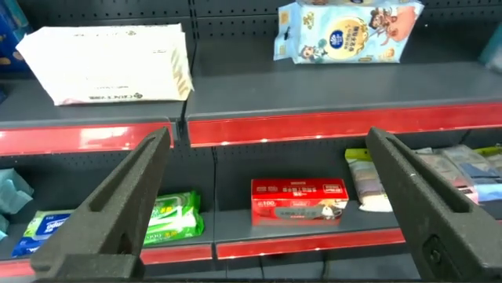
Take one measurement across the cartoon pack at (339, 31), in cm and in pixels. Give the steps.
True size ≈ 23.8 cm
Endpoints: (278, 31), (410, 31)
Size in pixels = 410 − 278 = 132 px
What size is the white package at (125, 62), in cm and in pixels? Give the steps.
True size ≈ 23.1 cm
Endpoints: (30, 66), (187, 60)
Size in pixels = √((187 − 30)² + (66 − 60)²) = 157 px
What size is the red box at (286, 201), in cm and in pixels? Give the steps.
True size ≈ 23.4 cm
Endpoints: (252, 202), (347, 201)
Size in pixels = √((347 − 252)² + (202 − 201)²) = 95 px
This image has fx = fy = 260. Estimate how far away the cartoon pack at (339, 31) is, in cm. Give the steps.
Distance from the camera = focal length × true size / size in pixels = 260 × 23.8 / 132 = 46.9 cm
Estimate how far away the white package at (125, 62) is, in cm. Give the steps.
Distance from the camera = focal length × true size / size in pixels = 260 × 23.1 / 157 = 38.3 cm
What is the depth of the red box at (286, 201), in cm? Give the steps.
Distance from the camera = focal length × true size / size in pixels = 260 × 23.4 / 95 = 64.0 cm
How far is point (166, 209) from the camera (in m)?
0.688
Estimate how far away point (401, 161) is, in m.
0.100
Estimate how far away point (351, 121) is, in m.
0.402
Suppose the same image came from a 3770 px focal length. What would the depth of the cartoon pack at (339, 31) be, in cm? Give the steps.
Distance from the camera = focal length × true size / size in pixels = 3770 × 23.8 / 132 = 679.7 cm
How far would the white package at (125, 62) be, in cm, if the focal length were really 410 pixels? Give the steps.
Distance from the camera = focal length × true size / size in pixels = 410 × 23.1 / 157 = 60.3 cm
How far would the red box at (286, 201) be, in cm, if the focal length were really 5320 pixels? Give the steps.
Distance from the camera = focal length × true size / size in pixels = 5320 × 23.4 / 95 = 1310.4 cm
